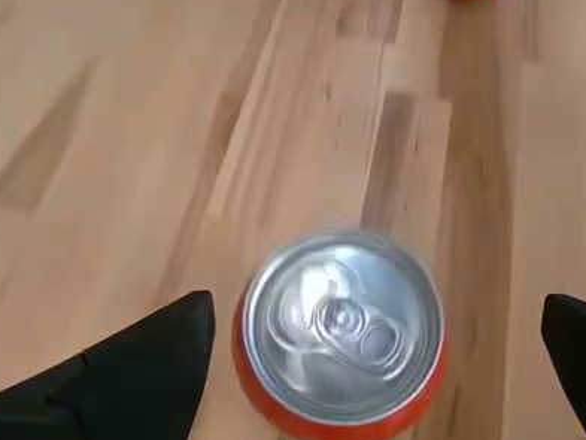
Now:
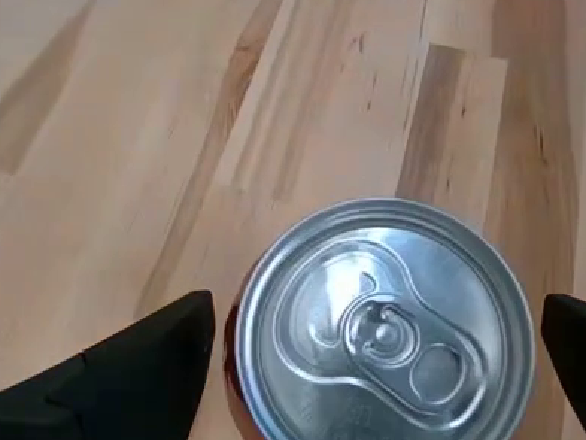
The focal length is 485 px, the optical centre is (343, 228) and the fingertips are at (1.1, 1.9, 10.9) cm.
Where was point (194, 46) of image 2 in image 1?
[184, 100]
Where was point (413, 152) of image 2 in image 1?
[375, 183]
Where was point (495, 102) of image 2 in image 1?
[442, 138]
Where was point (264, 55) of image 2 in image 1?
[245, 105]
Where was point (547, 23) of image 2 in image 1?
[485, 69]
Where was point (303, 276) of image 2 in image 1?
[287, 282]
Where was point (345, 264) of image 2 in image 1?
[316, 274]
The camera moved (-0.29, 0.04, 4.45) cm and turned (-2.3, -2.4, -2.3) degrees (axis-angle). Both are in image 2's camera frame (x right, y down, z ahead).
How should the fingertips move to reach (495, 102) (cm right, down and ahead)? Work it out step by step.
Match in image 1: (442, 138)
Lens distortion: small
Corrected for the turn = (442, 138) rotated by (2.3, 2.4, 2.3) degrees = (468, 121)
Disparity in x = 468 − 495 = -27 px
Pixels from centre = 468 − 343 = 125 px
Depth = (focal length × move right − pixels from centre × move ahead) ÷ disparity = (485 × (-0.29) − 125 × 4.45) ÷ (-27) = (-140.65 − 556.25) ÷ (-27) = -696.9 ÷ (-27) = 25.8 cm
Right of the camera = (x − centre x) × depth ÷ focal length = (495 − 343) × 25.8 ÷ 485 = 8.1 cm
Down from the camera = (y − centre y) × depth ÷ focal length = (102 − 228) × 25.8 ÷ 485 = -6.7 cm
From the fingertips = (right, down, depth) − fingertips = (8.1, -6.7, 25.8) − (1.1, 1.9, 10.9) = (7.0, -8.6, 14.9) cm
Is that point where the fingertips would close? no
